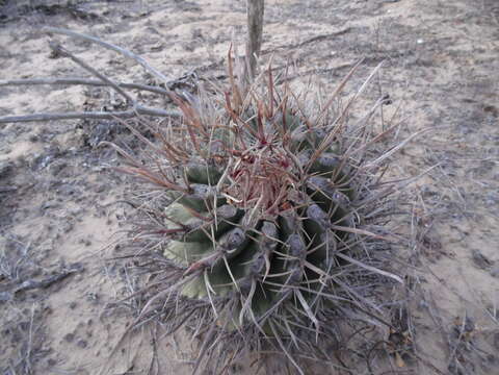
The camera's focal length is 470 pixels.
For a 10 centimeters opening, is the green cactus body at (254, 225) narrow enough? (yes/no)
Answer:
No
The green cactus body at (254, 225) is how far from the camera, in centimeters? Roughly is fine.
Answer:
Approximately 48 centimeters
